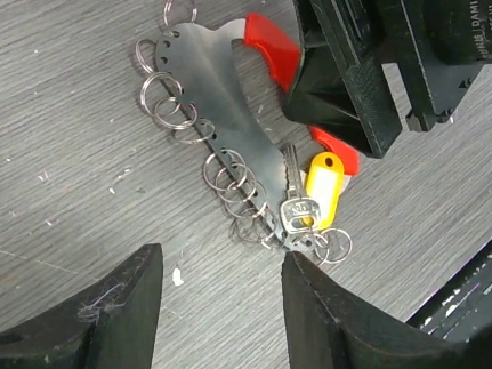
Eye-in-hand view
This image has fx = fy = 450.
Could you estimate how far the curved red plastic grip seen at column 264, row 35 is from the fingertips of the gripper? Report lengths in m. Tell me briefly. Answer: 0.166 m in a straight line.
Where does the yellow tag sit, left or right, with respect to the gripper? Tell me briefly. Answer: Right, as far as I can tell.
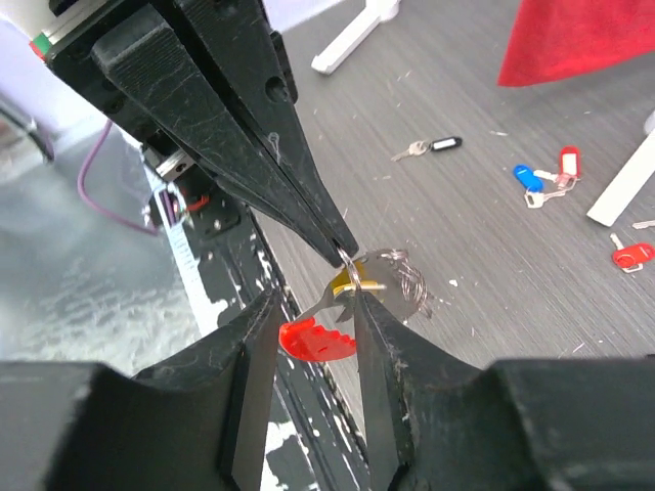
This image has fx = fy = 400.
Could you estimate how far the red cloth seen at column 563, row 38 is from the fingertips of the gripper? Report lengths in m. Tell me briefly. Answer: 0.427 m in a straight line.
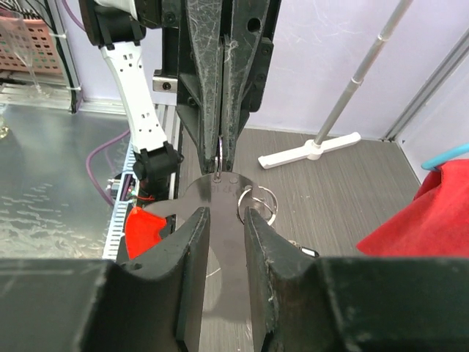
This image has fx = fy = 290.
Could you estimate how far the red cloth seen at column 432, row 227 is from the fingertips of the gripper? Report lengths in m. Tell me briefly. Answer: 0.425 m in a straight line.
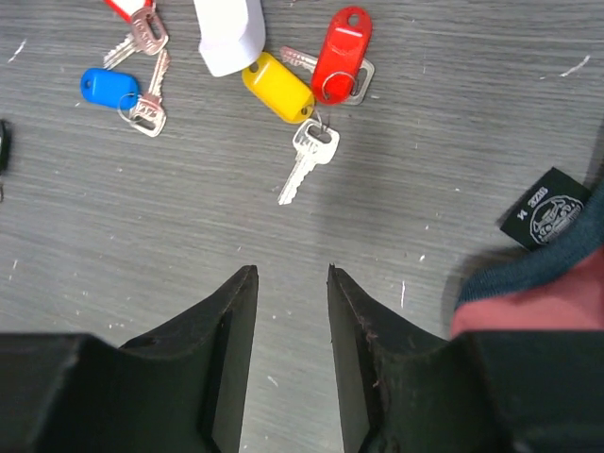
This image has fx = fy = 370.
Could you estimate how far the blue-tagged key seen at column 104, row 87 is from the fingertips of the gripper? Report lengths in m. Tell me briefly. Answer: 0.188 m in a straight line.
